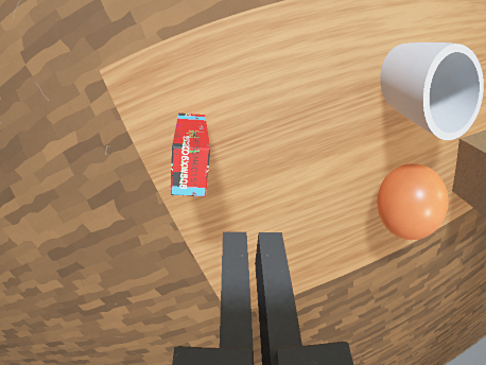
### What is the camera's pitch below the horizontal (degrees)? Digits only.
61

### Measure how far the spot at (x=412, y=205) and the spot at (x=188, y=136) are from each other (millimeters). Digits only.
148

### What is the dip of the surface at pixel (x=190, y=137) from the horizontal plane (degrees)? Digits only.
90

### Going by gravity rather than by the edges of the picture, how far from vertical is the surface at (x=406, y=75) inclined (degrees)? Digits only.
4

